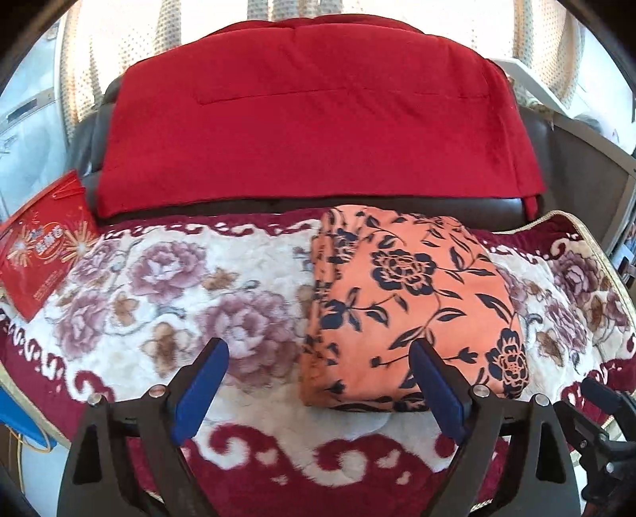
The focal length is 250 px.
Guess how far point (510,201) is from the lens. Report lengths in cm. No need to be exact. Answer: 40 cm.
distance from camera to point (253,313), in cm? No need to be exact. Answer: 26 cm.
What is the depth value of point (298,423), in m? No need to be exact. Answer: 0.18 m.
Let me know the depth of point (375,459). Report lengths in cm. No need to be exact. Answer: 16 cm.
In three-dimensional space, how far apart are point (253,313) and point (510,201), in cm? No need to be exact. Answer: 56 cm.
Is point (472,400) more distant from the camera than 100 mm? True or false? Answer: False.
